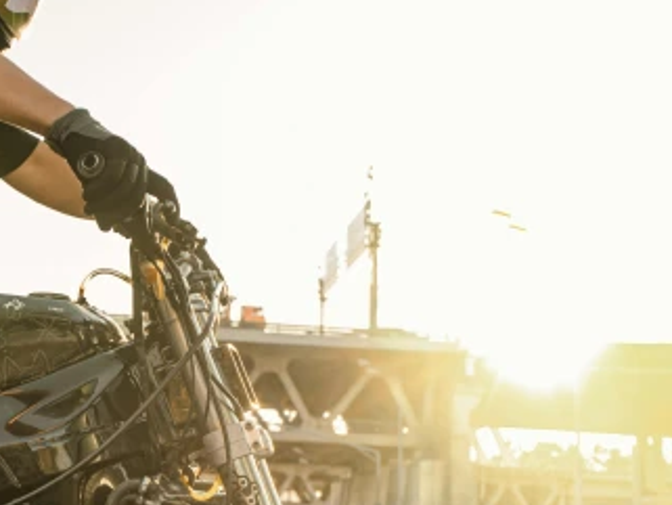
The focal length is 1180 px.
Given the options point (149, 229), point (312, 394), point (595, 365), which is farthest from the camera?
point (312, 394)

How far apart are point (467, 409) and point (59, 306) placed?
54.5 metres

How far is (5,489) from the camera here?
2.34 meters

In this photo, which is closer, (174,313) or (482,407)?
(174,313)

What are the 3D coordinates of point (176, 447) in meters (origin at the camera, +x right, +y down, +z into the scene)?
(-0.33, 0.40, 2.44)

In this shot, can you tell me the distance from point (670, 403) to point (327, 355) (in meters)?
16.1

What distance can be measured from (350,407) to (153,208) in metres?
59.4

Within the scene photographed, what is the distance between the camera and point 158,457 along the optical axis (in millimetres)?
2438

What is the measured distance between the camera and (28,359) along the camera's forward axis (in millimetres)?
2413

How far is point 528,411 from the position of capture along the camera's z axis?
64222 mm

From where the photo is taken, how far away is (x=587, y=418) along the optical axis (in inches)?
2447

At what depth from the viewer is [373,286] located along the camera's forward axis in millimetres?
55302

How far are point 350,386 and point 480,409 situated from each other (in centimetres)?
866

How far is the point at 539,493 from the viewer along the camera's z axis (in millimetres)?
82487

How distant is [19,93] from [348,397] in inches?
2056

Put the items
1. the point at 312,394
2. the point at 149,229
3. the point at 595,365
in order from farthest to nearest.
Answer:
the point at 312,394 > the point at 595,365 > the point at 149,229

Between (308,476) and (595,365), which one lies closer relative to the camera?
(595,365)

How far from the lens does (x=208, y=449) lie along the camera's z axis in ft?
7.94

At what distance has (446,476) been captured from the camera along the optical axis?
55.7 m

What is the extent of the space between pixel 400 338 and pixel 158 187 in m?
51.9

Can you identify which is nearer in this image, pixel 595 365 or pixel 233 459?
pixel 233 459

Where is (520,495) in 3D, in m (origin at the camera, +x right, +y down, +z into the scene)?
(12.05, 16.19, 81.65)

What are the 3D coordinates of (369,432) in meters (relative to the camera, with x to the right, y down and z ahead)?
(1.57, 8.89, 59.32)
